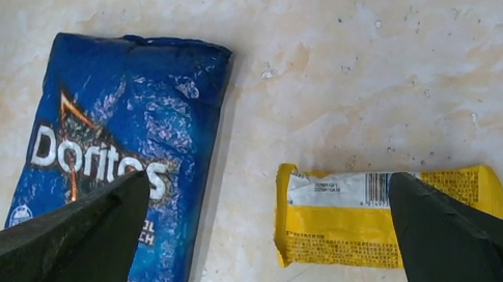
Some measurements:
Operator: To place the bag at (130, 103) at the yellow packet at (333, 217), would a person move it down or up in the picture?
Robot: Down
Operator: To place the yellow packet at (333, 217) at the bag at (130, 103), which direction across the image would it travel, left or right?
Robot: Left
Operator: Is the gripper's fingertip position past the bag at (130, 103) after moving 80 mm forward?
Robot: No
